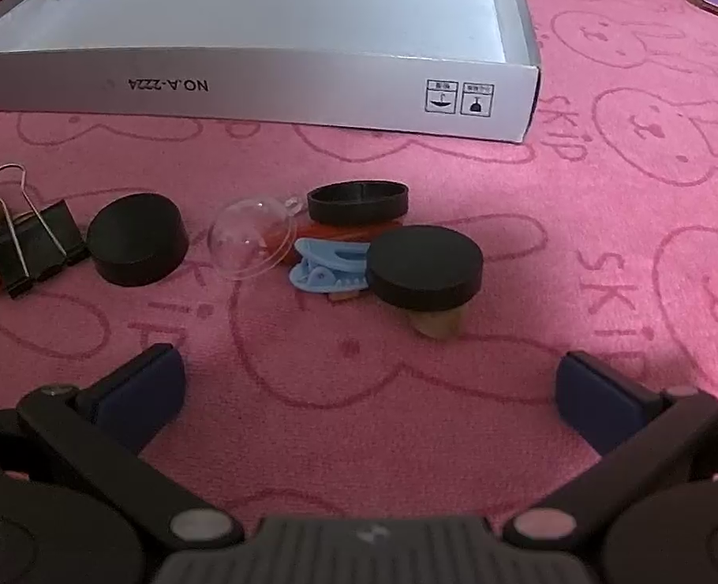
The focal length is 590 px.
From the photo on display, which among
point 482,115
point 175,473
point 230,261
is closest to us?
point 175,473

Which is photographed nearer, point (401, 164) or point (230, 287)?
point (230, 287)

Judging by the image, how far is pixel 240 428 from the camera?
0.151 meters

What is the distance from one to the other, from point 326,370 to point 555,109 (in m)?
0.172

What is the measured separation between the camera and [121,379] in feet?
0.358

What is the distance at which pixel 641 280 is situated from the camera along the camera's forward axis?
7.25 inches

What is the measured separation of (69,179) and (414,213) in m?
0.139

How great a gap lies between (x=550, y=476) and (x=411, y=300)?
60mm

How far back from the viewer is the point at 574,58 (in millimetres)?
290

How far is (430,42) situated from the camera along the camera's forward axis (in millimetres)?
290

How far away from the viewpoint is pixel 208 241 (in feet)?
0.611

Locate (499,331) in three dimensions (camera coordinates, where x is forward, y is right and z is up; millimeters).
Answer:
(172, 42, -12)

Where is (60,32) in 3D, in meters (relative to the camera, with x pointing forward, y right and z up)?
(0.304, -0.187, 0.154)

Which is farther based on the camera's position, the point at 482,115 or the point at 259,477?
the point at 482,115

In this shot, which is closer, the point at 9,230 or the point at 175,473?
the point at 175,473

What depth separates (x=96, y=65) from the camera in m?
0.223

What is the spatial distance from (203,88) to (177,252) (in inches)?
3.34

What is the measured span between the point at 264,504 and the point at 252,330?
0.177 ft

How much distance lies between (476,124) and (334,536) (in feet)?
0.649

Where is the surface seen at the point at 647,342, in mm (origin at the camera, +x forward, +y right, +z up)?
(167, 89, -18)

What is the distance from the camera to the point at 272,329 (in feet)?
0.564

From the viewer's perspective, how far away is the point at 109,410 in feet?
0.330

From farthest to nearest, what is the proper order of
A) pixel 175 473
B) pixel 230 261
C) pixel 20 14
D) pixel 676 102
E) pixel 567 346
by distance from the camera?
1. pixel 20 14
2. pixel 676 102
3. pixel 230 261
4. pixel 567 346
5. pixel 175 473
